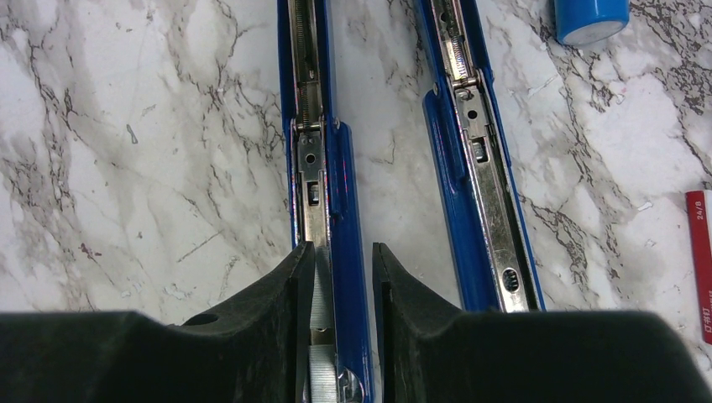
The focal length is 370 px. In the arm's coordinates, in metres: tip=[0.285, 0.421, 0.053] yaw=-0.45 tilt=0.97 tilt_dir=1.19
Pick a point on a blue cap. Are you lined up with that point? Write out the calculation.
Blue cap: pixel (592, 20)
Where the gripper would land, going straight down: (353, 248)
Error right in the image: about 0.105 m
Error up in the image: about 0.094 m
Image right, in the arm's axes = (cos(yaw), sin(yaw)) = (cos(-0.45), sin(-0.45)) = (0.900, -0.435)
Image up, in the arm's axes = (-sin(yaw), cos(yaw)) = (0.435, 0.900)
Move = error right * image right + error up * image up = 0.105 * (0.900, -0.435) + 0.094 * (0.435, 0.900) = (0.135, 0.039) m
Target = tip + move = (0.285, 0.421) + (0.135, 0.039) = (0.420, 0.460) m
Distance to move = sqrt(0.135^2 + 0.039^2) = 0.141 m
Lined up (within 0.02 m)? 0.141 >= 0.02, so no
